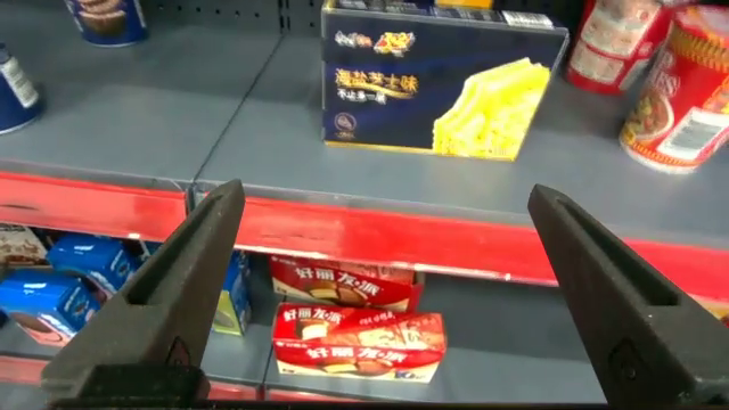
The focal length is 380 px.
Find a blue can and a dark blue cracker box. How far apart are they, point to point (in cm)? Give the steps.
Blue can: at (21, 107), depth ≈ 30.2 cm
Dark blue cracker box: at (436, 75), depth ≈ 27.8 cm
Offset in the image plane ≈ 33.2 cm
Depth offset = 30.2 - 27.8 = 2.4 cm
Total distance = √(offset in the image plane² + depth offset²) = √(33.2² + 2.4²) = 33.3 cm
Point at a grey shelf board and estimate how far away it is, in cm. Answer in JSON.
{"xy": [658, 206], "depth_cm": 29.6}
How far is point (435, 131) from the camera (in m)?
0.31
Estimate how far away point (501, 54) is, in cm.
26.5
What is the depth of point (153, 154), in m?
0.30
